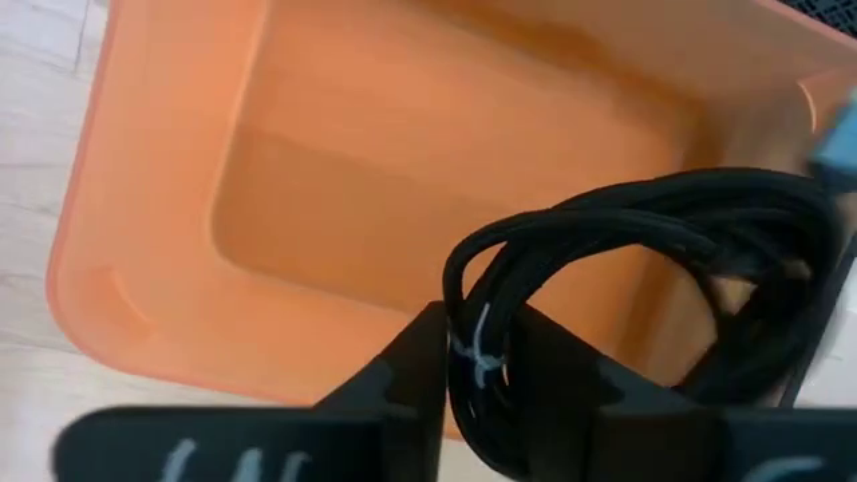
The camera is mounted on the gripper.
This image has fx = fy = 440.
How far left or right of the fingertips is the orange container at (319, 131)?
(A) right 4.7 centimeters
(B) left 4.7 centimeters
B
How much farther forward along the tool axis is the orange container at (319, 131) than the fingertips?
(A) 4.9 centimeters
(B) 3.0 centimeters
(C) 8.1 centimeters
A
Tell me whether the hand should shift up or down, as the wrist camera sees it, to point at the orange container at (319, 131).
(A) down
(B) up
B
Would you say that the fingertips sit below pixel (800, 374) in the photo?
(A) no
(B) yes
A
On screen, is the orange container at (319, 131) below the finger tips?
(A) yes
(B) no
B
